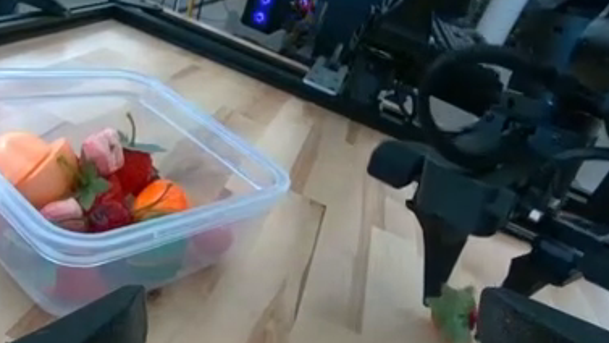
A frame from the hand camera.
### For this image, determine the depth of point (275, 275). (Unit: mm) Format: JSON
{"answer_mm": 360}

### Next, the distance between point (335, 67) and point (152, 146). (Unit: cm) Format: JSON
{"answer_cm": 44.7}

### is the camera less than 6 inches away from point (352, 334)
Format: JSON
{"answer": false}

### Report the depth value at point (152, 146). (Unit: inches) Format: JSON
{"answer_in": 15.3}

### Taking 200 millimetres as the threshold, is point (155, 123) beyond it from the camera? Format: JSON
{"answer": true}

